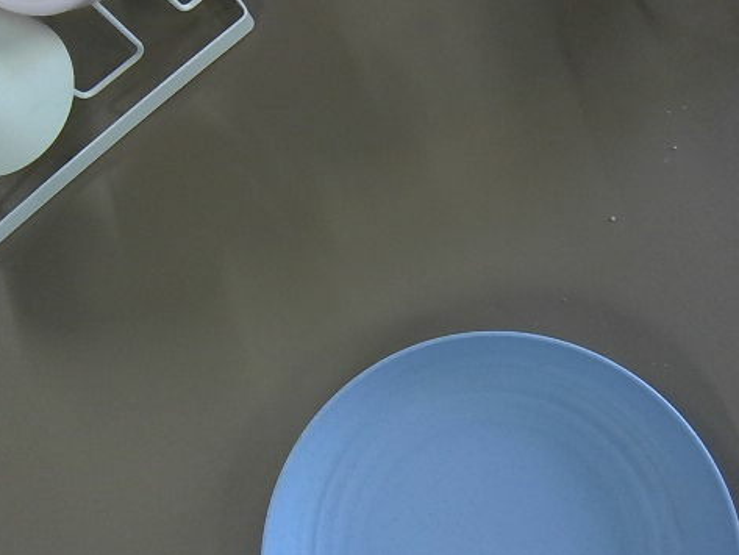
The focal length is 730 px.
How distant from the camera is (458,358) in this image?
36.1 centimetres

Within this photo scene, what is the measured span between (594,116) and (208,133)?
20.9 centimetres

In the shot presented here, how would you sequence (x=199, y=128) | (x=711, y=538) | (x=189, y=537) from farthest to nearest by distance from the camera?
(x=199, y=128) → (x=189, y=537) → (x=711, y=538)

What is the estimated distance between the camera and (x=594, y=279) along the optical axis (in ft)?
1.222

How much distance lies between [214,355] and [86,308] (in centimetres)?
7.7

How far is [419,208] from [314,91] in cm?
8.8

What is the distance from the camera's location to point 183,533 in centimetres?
38.4

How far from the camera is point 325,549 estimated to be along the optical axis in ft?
1.207

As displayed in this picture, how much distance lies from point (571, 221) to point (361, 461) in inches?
6.50

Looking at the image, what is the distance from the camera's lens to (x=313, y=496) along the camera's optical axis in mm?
367

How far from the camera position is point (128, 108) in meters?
0.413

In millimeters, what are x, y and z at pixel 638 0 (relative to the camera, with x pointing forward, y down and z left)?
(386, -147, -143)

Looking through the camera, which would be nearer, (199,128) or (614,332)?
(614,332)

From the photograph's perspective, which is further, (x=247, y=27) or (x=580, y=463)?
(x=247, y=27)

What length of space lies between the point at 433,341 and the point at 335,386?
63 millimetres

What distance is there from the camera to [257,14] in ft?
1.350

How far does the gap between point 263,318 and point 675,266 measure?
0.217 metres

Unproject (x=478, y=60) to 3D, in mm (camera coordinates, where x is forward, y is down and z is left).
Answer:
(393, -117, -59)

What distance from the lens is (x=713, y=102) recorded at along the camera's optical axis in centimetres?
37.5

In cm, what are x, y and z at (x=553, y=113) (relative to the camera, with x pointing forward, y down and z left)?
(38.5, -8.7, -9.8)

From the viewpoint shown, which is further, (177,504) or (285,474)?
(177,504)

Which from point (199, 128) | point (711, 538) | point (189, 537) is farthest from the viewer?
point (199, 128)

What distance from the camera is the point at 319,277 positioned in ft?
1.281
